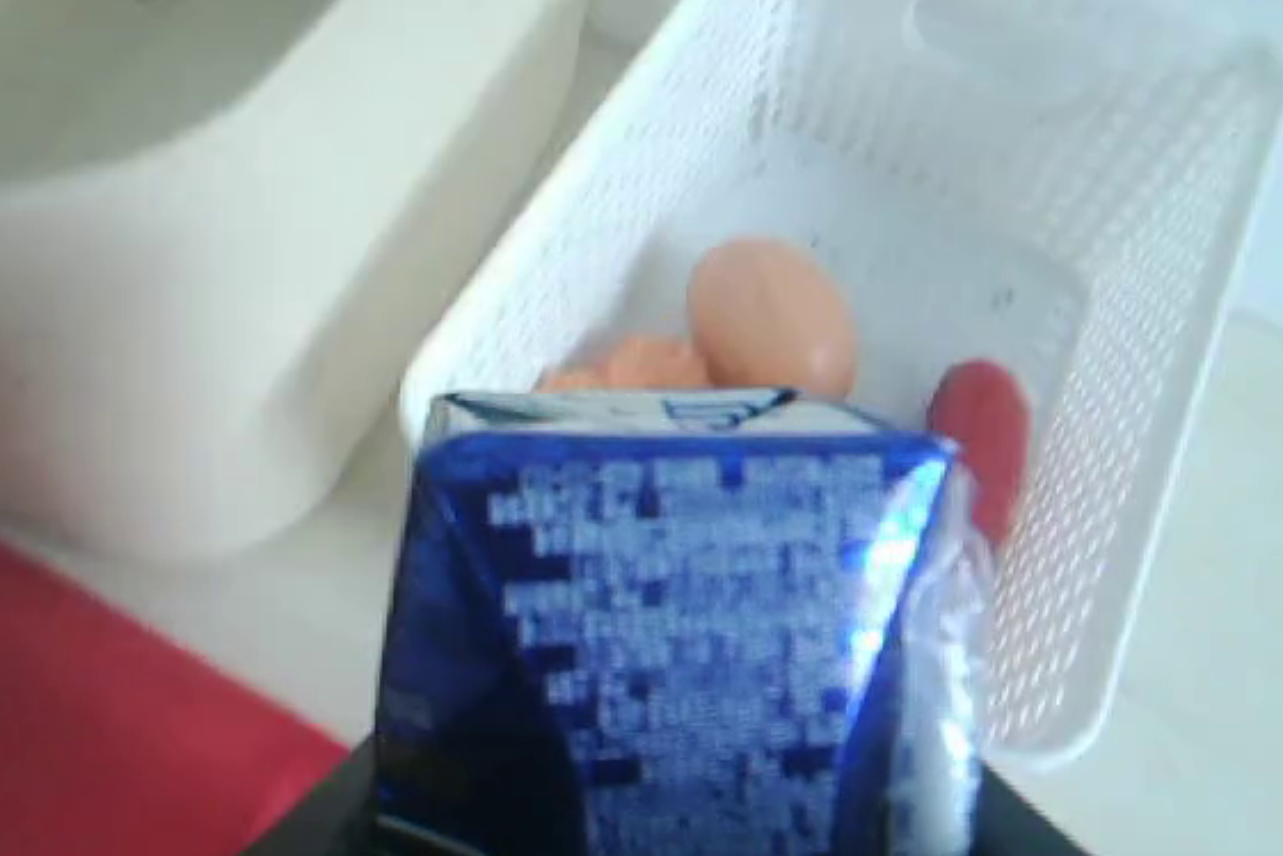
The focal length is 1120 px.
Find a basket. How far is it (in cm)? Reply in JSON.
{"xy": [1018, 172], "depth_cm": 35.3}
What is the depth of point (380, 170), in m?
0.233
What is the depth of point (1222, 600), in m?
0.323
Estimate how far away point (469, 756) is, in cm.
8.3
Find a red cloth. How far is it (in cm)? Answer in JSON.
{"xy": [104, 770], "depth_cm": 26.0}
